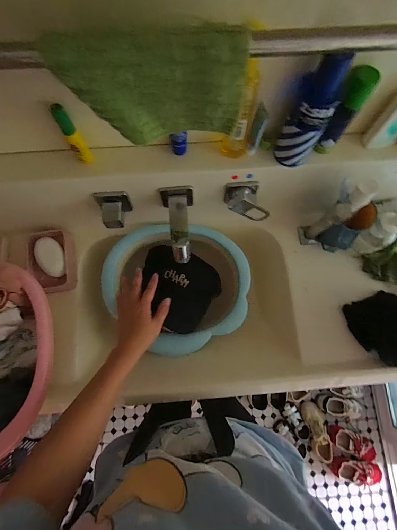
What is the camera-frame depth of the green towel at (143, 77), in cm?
25.7
